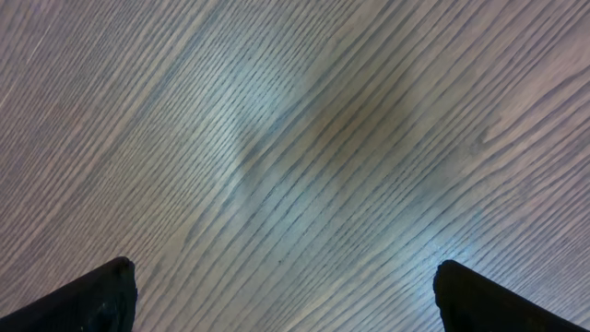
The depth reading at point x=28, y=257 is 256 mm.
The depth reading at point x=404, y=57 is 208 mm.
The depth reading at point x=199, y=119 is 224 mm.
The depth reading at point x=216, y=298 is 255 mm.
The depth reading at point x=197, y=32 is 212 mm.
